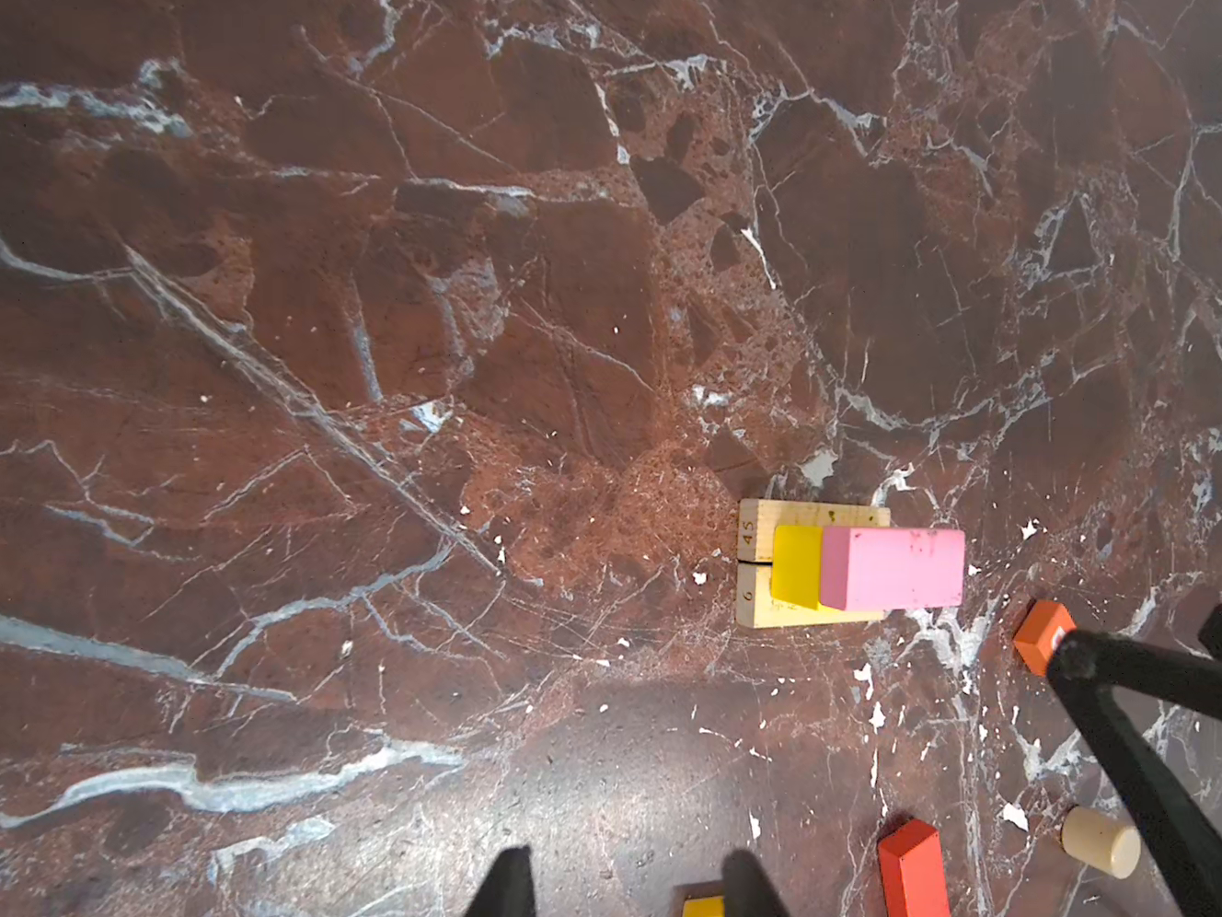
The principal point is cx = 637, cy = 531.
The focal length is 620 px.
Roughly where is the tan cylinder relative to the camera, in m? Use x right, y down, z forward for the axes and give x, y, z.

(0.277, 0.170, 0.368)

